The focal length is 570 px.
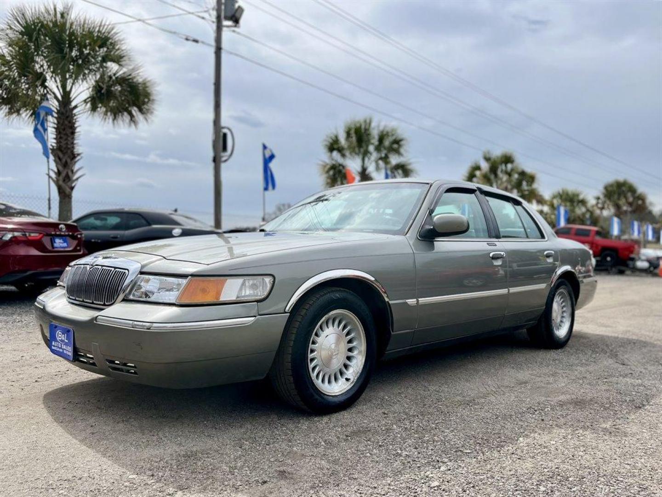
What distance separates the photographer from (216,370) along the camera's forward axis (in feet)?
9.51

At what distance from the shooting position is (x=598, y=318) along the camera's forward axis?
7910 millimetres

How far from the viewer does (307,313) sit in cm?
312

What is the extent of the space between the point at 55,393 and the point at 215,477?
1701mm

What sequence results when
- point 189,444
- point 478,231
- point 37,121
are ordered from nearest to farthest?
1. point 189,444
2. point 478,231
3. point 37,121

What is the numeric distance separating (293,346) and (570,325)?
3691 millimetres

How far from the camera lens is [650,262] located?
21969mm

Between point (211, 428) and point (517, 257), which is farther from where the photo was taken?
point (517, 257)

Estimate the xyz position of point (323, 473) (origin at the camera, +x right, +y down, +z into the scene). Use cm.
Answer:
(-3, 102, 258)

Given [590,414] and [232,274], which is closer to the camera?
[232,274]

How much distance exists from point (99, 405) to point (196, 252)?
3.74 ft

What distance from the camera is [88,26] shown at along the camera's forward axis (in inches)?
533

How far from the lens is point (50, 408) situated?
11.0ft

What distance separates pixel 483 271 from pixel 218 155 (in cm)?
1235

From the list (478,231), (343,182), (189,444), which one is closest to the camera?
(189,444)

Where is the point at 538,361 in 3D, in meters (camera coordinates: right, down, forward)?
(1.81, 0.99, 4.93)

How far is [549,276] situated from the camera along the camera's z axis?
524 centimetres

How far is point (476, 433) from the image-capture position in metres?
3.11

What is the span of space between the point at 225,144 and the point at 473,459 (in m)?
14.1

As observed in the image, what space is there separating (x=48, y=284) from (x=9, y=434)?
5915 mm

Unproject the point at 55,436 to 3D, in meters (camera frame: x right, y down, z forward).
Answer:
(-1.43, 0.98, 2.95)

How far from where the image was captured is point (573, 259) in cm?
573

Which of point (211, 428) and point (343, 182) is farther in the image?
point (343, 182)
